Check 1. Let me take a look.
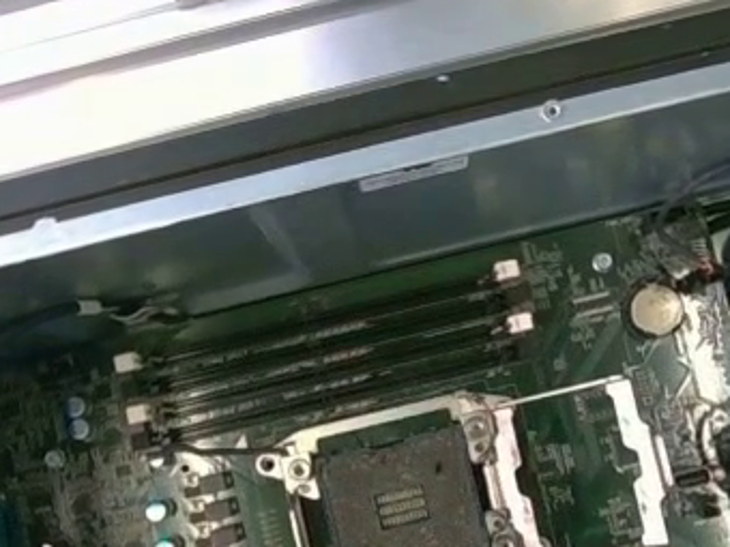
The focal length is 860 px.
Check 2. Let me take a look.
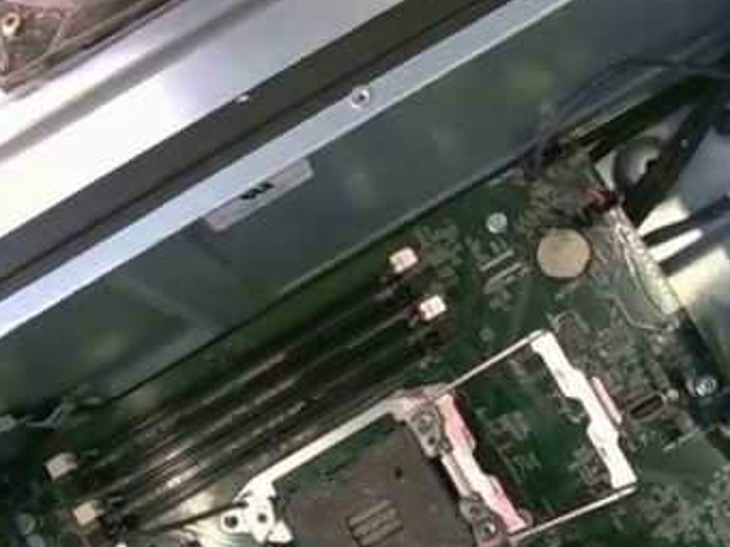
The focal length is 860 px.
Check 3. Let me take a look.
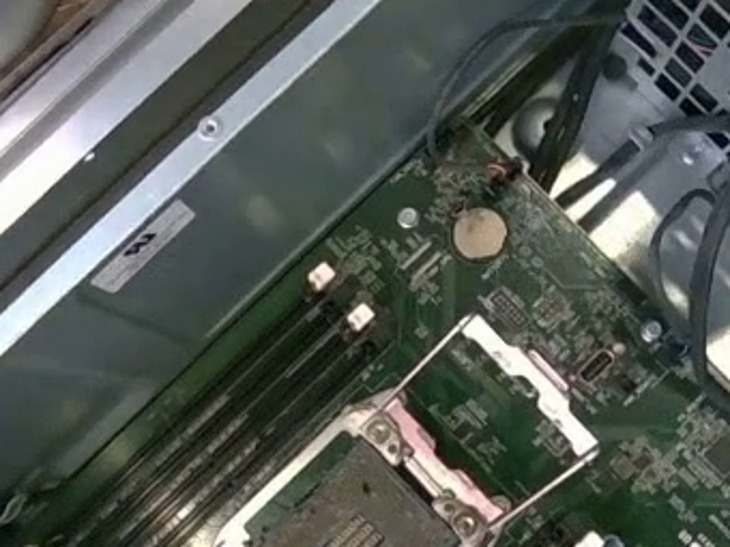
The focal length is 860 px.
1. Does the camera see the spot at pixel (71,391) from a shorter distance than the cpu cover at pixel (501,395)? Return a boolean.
true
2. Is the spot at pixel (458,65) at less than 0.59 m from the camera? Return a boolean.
true
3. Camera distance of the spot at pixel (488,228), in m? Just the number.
0.320
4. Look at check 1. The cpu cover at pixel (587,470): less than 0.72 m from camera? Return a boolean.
true
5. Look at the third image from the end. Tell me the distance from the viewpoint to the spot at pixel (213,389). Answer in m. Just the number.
0.332
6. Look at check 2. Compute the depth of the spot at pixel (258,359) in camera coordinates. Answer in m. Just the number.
0.325
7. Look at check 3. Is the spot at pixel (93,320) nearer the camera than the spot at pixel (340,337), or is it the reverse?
spot at pixel (93,320)
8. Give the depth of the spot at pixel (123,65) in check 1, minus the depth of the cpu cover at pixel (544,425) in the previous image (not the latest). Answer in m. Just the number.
0.065
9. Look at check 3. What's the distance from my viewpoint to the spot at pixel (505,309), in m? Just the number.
0.320
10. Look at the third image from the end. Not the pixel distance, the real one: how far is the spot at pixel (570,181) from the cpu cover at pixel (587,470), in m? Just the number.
0.115
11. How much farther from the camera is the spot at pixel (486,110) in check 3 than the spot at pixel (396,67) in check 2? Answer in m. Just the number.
0.160
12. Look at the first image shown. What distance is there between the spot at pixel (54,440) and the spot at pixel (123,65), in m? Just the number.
0.163
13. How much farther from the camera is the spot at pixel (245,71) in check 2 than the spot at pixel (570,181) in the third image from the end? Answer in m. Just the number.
0.095
